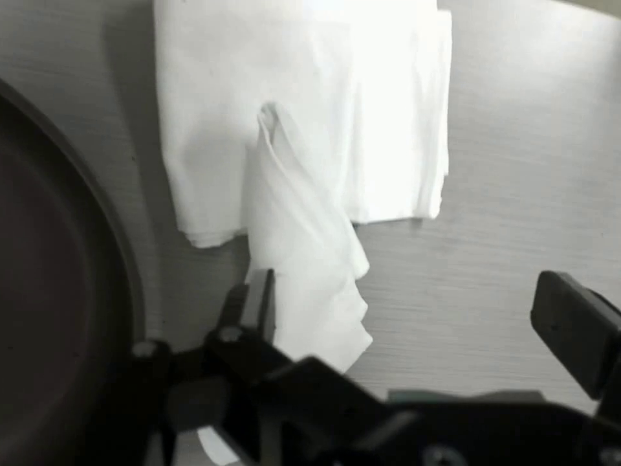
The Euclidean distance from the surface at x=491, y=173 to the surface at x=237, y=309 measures 0.28m.
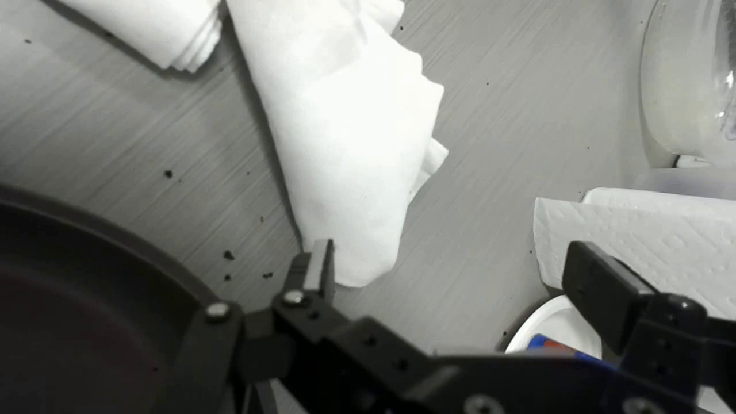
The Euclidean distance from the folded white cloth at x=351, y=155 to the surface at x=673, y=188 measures 0.47m.
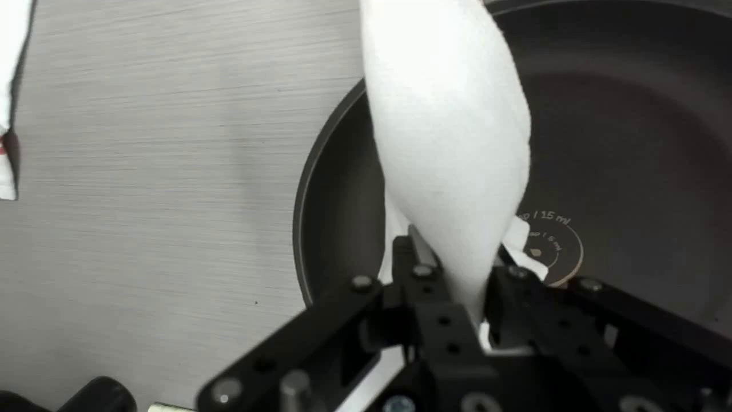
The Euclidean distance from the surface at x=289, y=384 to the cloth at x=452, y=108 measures 0.09m.
